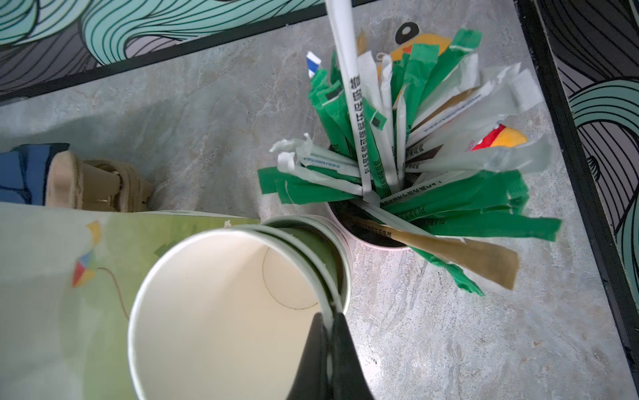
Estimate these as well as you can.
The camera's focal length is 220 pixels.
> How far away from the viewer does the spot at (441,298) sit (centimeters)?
29.9 cm or so.
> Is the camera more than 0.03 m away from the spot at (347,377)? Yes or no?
Yes
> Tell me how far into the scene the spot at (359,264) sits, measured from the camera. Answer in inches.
12.4 in, roughly.
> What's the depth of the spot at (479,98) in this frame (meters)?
Its depth is about 0.119 m.
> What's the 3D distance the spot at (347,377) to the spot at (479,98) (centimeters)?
They're about 13.3 cm apart.
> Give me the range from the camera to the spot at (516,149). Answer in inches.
Looks like 4.3 in.
